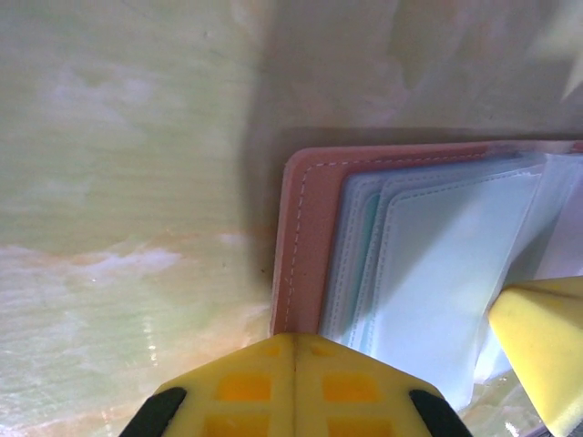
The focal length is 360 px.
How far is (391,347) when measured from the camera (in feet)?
0.366

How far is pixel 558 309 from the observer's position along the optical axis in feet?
0.342

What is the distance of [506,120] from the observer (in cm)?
10.1

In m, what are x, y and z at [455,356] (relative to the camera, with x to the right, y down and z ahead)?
(0.061, 0.052, 0.133)

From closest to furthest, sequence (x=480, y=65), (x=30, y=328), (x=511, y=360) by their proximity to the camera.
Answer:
(x=30, y=328) < (x=480, y=65) < (x=511, y=360)

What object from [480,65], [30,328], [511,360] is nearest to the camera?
[30,328]

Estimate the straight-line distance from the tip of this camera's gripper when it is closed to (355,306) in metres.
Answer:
0.017

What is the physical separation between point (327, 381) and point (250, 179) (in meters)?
0.042

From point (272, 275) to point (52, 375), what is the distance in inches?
1.98

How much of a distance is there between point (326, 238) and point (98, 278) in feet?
0.160

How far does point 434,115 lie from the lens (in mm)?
88

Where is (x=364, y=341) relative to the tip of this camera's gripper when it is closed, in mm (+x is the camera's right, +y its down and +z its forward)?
(20, 6, 9)

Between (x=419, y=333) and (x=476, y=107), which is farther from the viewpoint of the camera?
(x=419, y=333)

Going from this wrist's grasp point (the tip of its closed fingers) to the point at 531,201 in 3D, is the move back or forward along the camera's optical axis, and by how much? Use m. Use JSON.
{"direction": "forward", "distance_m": 0.023}

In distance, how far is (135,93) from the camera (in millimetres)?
57

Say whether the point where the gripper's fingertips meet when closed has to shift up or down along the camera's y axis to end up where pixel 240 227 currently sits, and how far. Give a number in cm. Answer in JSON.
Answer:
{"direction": "up", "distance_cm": 2.8}

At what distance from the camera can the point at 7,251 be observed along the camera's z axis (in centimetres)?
5.9

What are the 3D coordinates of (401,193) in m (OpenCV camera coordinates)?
(0.026, -0.006, 0.086)

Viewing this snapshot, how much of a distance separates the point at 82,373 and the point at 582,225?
18.7 cm

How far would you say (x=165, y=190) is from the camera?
66 millimetres

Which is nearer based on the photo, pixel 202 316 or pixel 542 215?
pixel 202 316

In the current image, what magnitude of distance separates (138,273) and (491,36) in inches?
3.80

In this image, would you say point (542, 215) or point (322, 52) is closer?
point (322, 52)

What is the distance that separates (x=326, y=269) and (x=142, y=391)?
53mm

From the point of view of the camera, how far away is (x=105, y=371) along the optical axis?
0.255 ft

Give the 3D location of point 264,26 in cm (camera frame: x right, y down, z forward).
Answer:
(-0.5, -3.3, 6.1)

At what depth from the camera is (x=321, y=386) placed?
2.57 inches
